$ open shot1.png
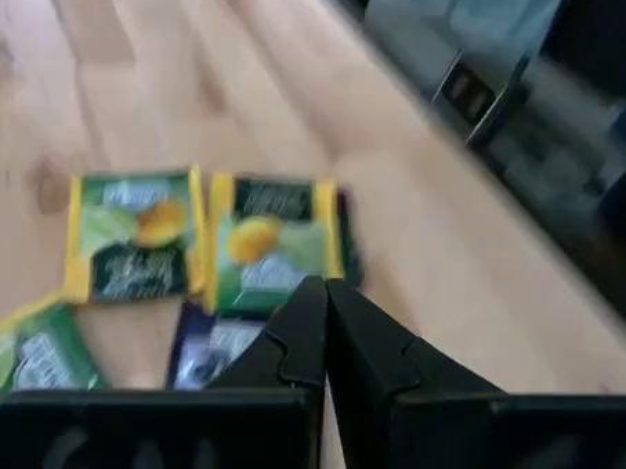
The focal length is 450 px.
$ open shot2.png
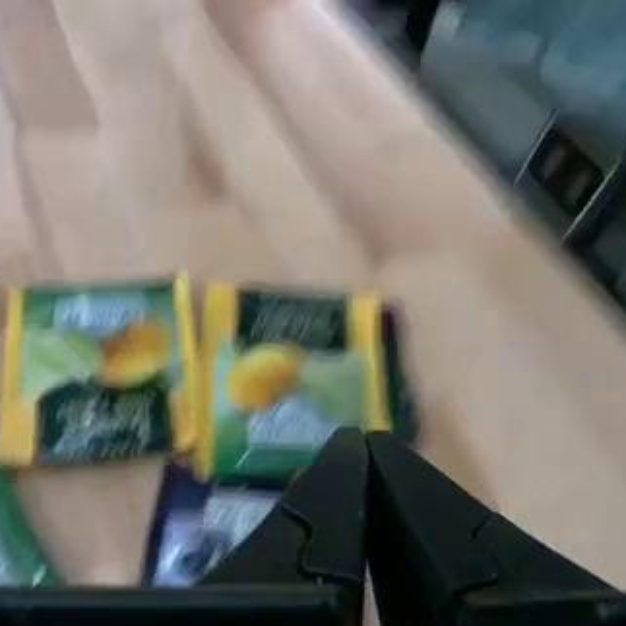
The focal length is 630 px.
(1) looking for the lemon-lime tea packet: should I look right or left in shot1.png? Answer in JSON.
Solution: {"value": "left"}
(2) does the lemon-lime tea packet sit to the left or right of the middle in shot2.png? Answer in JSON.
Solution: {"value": "left"}
